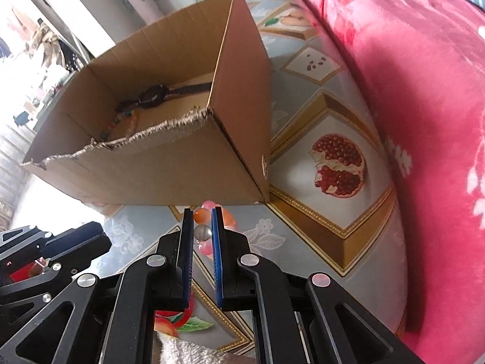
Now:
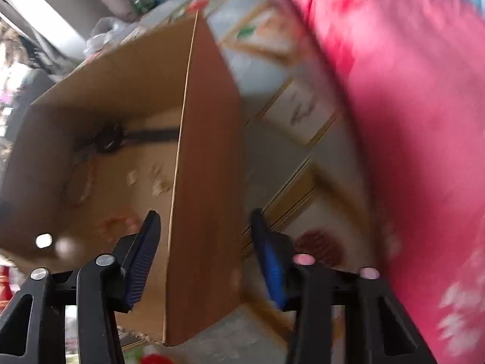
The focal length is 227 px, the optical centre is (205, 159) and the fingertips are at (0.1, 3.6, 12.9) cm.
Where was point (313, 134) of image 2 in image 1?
[325, 75]
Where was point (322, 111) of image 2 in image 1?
[332, 63]
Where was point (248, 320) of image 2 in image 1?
[276, 222]
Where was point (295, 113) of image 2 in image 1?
[311, 63]
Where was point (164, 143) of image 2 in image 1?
[203, 92]
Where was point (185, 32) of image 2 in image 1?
[225, 3]
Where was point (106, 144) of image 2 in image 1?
[150, 98]
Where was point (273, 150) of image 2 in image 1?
[293, 86]
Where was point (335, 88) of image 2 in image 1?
[343, 56]
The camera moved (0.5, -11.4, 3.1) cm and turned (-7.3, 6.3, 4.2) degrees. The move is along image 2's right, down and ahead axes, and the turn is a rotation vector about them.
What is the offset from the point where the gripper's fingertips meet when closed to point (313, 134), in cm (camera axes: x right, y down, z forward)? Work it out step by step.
Match in image 1: (325, 75)
Lens distortion: too large to triangulate
Depth ≈ 19.9 cm
Right of the camera ≈ 10.3 cm
Down from the camera ≈ -2.4 cm
From the fingertips = (right, down, depth) − fingertips = (10.3, -2.4, 19.9) − (0.1, 3.6, 12.9) = (10.2, -6.0, 7.0) cm
Between the fingers? no
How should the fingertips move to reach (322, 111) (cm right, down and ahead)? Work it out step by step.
Match in image 1: (332, 63)
Lens distortion: too large to triangulate
Depth ≈ 20.7 cm
Right of the camera ≈ 12.0 cm
Down from the camera ≈ -5.0 cm
From the fingertips = (right, down, depth) − fingertips = (12.0, -5.0, 20.7) − (0.1, 3.6, 12.9) = (11.9, -8.6, 7.8) cm
Between the fingers? no
